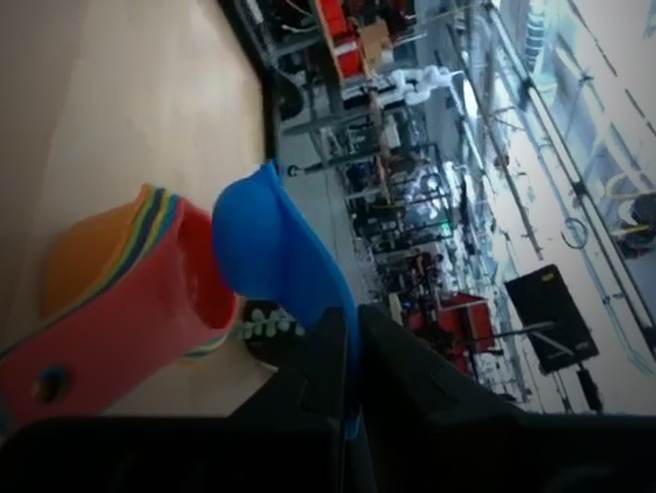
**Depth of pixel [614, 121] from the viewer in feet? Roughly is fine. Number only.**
12

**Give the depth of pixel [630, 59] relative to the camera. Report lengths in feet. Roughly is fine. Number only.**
11

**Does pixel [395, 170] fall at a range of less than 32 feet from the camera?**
yes

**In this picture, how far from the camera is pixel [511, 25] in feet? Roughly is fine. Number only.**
15

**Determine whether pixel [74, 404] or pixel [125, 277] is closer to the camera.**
pixel [74, 404]

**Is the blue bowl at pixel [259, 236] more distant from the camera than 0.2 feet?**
yes

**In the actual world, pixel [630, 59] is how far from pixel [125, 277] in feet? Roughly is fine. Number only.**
14

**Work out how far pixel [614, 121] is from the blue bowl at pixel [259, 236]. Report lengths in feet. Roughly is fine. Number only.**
15

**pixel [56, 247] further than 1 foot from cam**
no

